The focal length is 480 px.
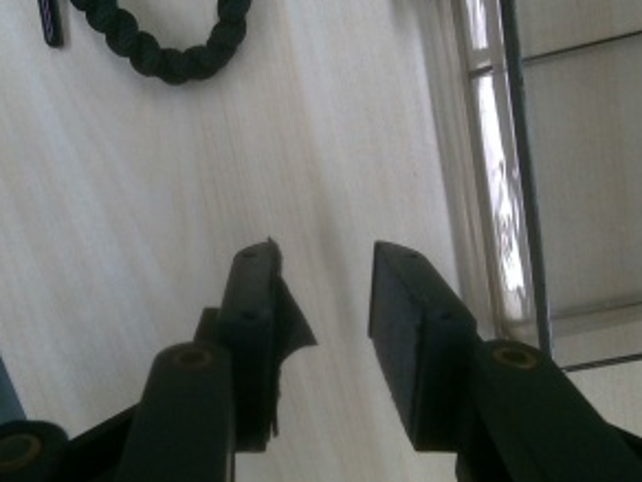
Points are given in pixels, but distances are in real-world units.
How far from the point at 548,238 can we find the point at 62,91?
0.141 metres

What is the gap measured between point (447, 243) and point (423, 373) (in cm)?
7.1

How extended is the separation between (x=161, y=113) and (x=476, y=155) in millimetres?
87

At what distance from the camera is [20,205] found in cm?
12.9

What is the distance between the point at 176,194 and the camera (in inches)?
5.18

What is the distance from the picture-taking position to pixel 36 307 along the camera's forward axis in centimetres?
13.5

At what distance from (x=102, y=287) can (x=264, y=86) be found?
7.4 centimetres

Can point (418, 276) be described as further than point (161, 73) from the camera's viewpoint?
No

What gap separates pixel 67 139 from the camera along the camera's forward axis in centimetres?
12.7

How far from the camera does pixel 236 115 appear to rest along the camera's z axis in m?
0.128

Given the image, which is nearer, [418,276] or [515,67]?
[418,276]

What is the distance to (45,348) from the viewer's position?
13.8 centimetres

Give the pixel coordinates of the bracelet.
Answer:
(168, 62)

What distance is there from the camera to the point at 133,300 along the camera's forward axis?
13.7cm

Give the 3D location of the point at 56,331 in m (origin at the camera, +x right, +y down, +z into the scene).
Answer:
(-0.080, 0.027, 0.137)

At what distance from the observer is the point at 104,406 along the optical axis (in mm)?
143

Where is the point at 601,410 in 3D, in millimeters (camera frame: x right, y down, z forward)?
(87, 53, 155)

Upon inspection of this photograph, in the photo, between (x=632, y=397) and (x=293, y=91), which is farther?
(x=632, y=397)
